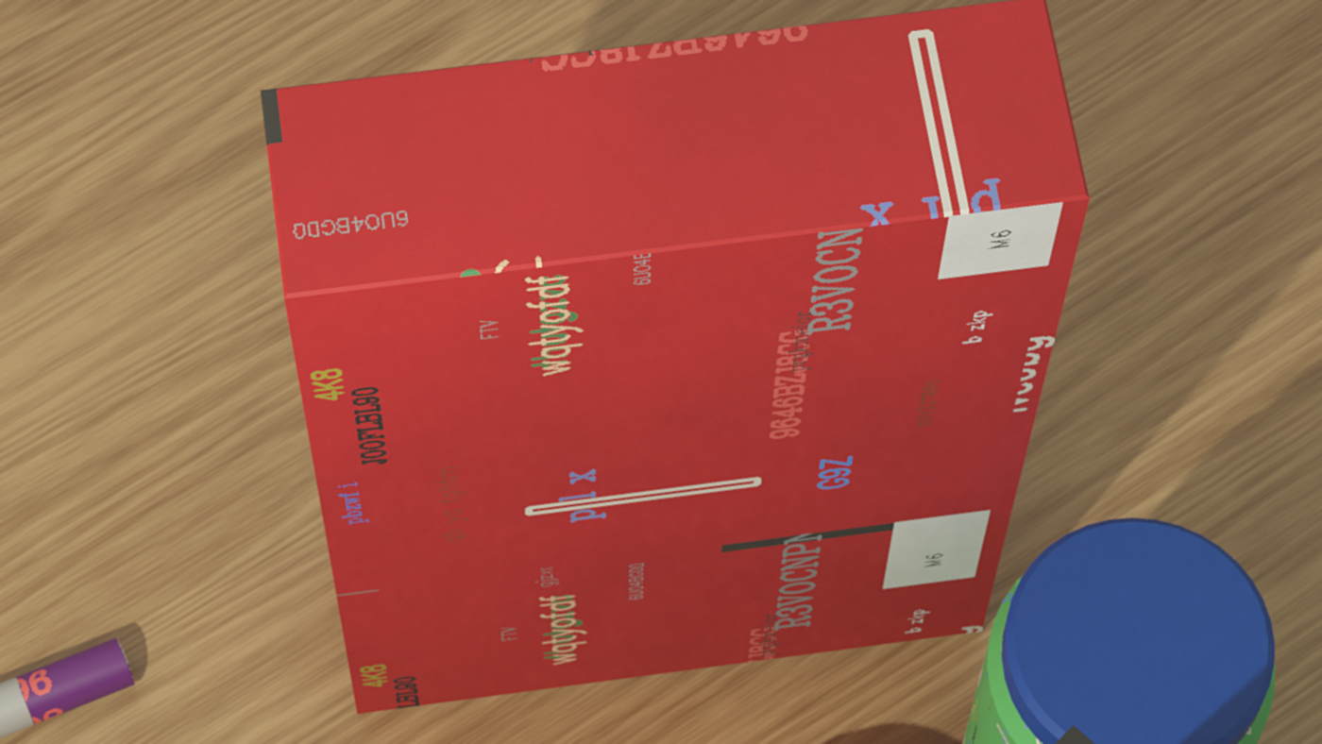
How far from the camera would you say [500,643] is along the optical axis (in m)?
1.02

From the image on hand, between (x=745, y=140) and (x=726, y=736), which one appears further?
(x=726, y=736)

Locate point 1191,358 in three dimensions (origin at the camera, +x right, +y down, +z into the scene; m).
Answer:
(0.156, -0.004, 1.102)

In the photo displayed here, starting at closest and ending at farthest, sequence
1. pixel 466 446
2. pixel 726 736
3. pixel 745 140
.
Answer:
pixel 745 140 → pixel 466 446 → pixel 726 736

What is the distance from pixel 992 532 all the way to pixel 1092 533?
4.0 centimetres

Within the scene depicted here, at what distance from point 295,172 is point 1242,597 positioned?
283mm

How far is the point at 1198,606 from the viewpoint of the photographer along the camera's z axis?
957 mm

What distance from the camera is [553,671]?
104.3cm

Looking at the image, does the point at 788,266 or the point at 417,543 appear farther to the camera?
the point at 417,543

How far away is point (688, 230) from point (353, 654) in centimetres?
23.4

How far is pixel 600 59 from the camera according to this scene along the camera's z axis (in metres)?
0.84

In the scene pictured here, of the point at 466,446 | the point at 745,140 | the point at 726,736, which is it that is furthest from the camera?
the point at 726,736

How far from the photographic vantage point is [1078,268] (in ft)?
3.66

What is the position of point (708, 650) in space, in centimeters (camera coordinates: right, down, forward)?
(1.3, 7.7, 104.6)

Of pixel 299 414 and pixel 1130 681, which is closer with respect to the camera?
pixel 1130 681

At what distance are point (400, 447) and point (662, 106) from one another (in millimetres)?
115

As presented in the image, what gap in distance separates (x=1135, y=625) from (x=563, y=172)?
0.720 ft

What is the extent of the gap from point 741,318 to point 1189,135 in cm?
31.8

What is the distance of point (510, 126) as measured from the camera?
0.83 meters

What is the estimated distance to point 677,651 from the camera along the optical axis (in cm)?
104.3

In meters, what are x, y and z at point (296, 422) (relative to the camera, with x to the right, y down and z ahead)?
(-0.106, 0.015, 1.090)

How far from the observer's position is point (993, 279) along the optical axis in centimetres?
85.6

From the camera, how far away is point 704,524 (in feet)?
3.16
